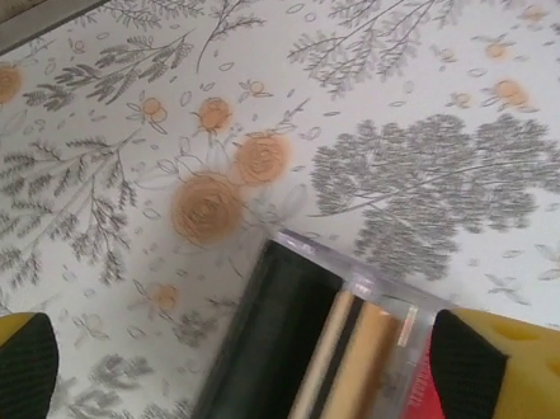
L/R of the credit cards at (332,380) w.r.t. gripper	right
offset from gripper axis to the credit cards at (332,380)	3.7 cm to the right and 9.3 cm down
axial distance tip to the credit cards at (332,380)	6.6 cm
